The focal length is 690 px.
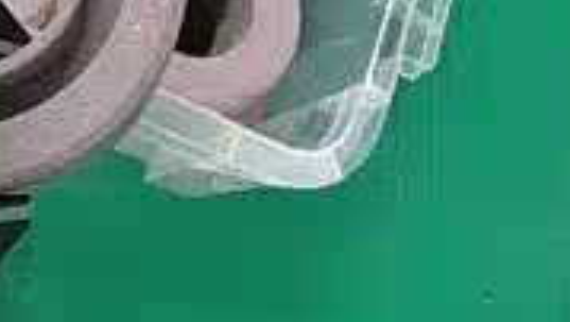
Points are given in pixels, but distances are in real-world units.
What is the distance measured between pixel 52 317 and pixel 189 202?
0.294 feet

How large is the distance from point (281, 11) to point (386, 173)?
17.3 cm

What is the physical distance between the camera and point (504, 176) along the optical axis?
481 millimetres

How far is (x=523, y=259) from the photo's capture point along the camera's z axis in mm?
478

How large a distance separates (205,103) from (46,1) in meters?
0.089

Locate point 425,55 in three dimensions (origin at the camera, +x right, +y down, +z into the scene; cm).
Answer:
(6.0, -4.5, 29.0)

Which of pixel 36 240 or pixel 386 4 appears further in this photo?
pixel 36 240

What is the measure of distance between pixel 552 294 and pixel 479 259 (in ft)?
0.229

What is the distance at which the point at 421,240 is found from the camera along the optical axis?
445 millimetres

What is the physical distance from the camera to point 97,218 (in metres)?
0.358

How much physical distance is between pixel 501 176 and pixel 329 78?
22.3 cm

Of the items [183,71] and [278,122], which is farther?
[278,122]

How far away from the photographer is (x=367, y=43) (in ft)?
0.944

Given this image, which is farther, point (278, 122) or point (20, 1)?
point (278, 122)

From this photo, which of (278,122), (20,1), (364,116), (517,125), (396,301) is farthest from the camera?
(517,125)

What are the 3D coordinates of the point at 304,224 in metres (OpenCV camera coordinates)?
(0.012, 0.037, 0.409)

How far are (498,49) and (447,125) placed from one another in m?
0.078

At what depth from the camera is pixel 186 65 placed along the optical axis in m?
0.275

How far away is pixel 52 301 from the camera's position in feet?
1.129

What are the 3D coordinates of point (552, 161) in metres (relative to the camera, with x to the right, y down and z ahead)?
(0.198, 0.000, 0.501)

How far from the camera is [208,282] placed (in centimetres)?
38.0

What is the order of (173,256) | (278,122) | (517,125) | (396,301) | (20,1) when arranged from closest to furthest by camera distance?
1. (20,1)
2. (278,122)
3. (173,256)
4. (396,301)
5. (517,125)

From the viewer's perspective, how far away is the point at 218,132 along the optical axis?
242 mm
